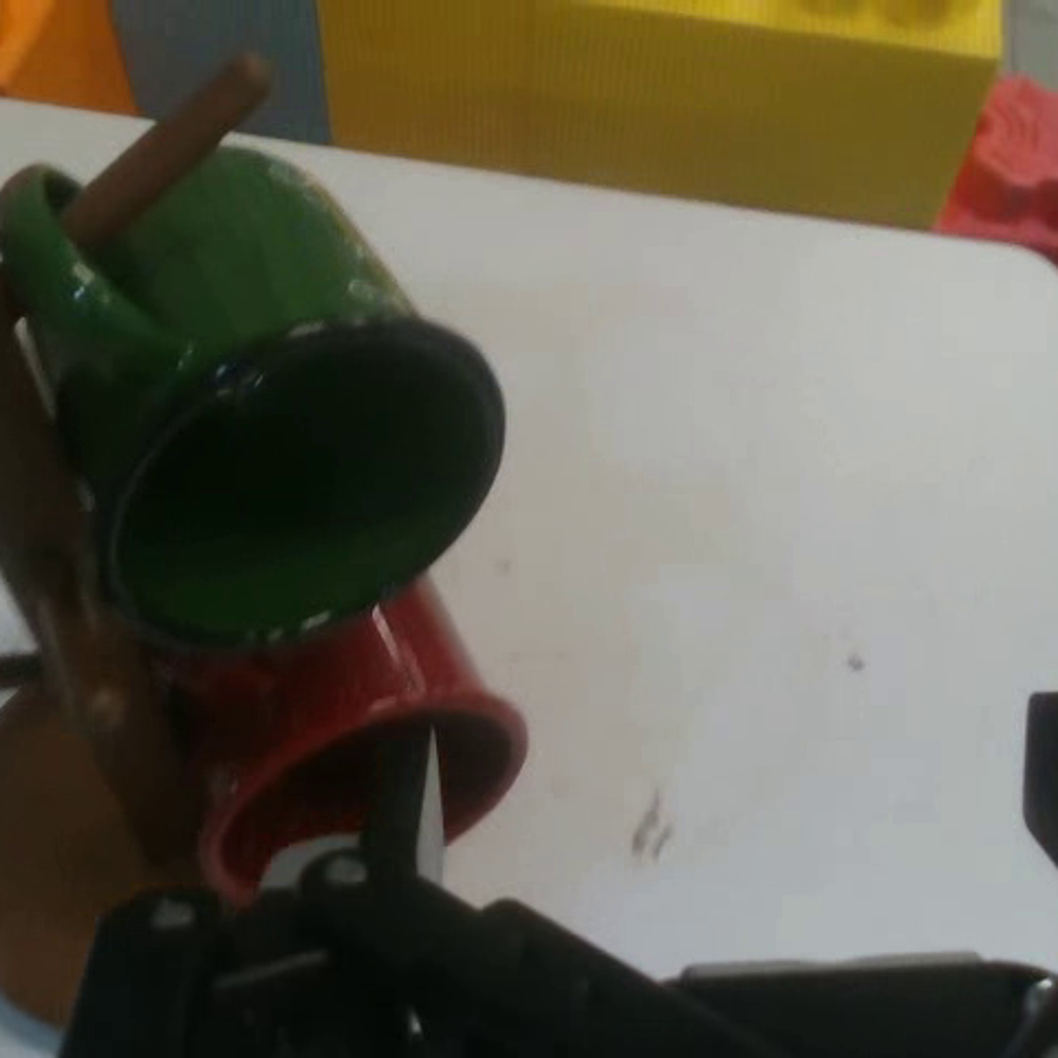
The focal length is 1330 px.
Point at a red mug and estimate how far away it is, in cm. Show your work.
Location: (289, 721)
Opposite edges: (207, 788), (488, 691)
Size in pixels = sqrt((488 - 207)^2 + (788 - 691)^2) = 297 px
Physical size: about 8.0 cm
Distance from the camera = focal length * physical size / size in pixels = 1330 * 8.0 / 297 = 35.8 cm
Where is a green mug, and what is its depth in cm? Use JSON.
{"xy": [285, 441], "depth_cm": 31.8}
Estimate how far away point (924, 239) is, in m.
0.621
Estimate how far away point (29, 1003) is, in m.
0.416
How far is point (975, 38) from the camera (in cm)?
85.8
